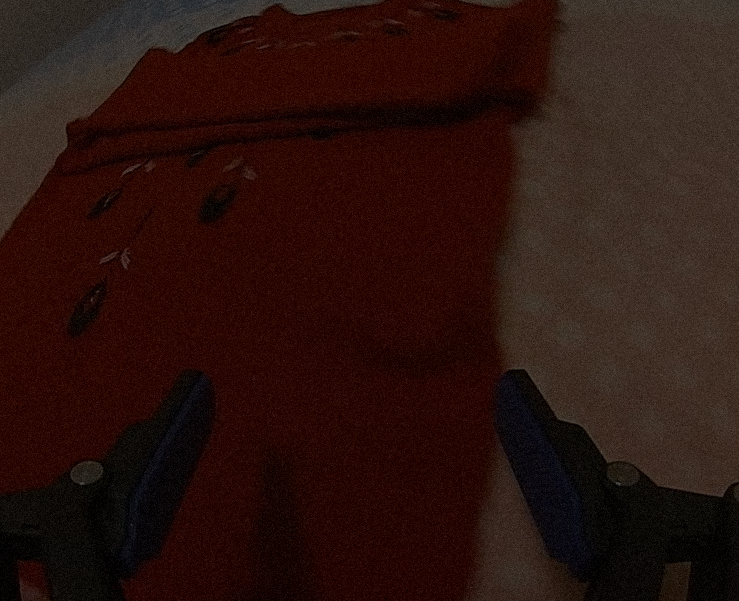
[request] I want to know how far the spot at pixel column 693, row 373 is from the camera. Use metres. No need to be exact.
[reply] 0.13 meters
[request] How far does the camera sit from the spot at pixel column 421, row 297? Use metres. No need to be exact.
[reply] 0.16 meters
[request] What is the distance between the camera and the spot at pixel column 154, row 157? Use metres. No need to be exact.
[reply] 0.29 meters
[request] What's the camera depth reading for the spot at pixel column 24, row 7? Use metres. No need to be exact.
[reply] 1.37 meters
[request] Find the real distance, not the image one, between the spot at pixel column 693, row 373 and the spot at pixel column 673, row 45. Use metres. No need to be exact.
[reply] 0.27 meters
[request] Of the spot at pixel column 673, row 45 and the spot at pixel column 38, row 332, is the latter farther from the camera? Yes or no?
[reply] No
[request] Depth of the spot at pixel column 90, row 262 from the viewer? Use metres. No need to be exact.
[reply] 0.23 meters
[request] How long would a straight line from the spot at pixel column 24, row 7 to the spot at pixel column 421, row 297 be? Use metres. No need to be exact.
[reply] 2.34 meters
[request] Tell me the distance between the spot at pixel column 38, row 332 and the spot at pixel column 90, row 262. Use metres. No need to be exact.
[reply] 0.05 meters
